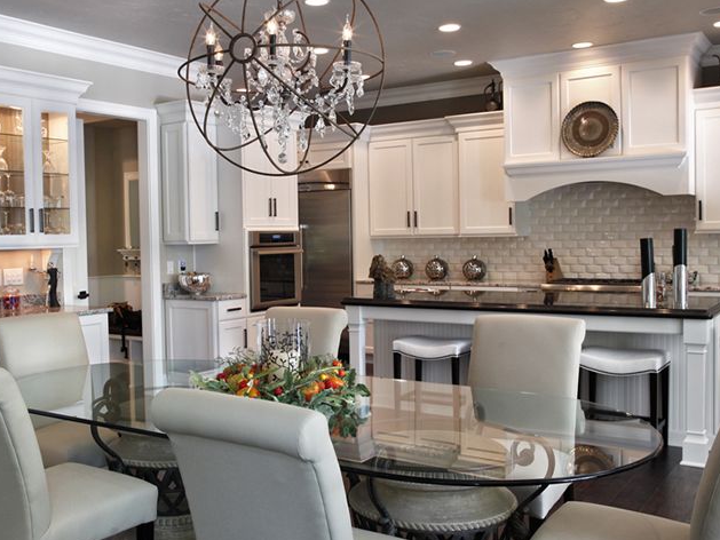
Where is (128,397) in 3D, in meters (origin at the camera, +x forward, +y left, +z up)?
(2.93, 0.90, -0.50)

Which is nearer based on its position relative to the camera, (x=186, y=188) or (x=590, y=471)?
(x=590, y=471)

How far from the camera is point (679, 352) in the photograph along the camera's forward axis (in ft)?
14.7

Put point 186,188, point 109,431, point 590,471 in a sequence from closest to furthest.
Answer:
point 590,471
point 109,431
point 186,188

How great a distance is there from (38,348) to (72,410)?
82 cm

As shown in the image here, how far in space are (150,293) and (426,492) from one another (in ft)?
12.9

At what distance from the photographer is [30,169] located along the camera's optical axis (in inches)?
185

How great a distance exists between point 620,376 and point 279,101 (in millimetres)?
2733

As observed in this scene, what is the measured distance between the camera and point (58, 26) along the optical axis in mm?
4966

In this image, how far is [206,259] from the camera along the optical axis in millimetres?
6242

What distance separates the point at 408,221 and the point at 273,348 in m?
5.12

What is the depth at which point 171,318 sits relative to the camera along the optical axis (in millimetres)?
6021

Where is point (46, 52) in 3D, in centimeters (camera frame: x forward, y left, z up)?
(508, 215, 150)

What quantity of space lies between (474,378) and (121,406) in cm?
149

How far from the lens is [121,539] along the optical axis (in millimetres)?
3217

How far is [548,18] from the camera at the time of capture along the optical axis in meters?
5.25

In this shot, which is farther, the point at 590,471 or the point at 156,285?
the point at 156,285

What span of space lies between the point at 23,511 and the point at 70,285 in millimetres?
3395

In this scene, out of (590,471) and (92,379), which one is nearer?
(590,471)

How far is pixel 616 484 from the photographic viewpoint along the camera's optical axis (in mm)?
3984

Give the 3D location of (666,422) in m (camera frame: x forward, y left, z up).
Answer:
(4.54, -1.75, -0.88)

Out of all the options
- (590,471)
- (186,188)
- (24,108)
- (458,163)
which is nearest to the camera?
(590,471)

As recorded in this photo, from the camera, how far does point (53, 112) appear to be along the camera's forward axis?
16.0 feet
